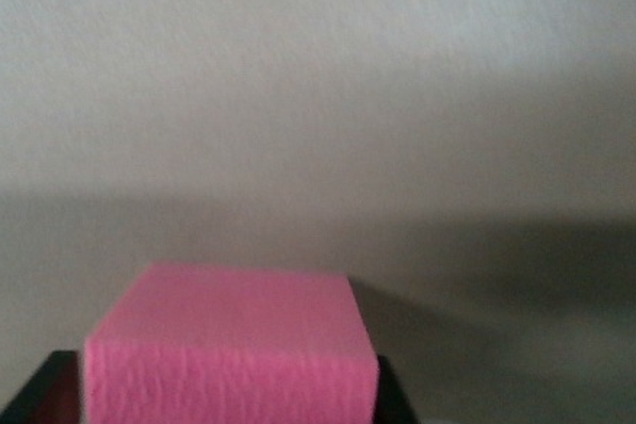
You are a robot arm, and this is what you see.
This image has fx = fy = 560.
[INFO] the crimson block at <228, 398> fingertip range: 57 millimeters
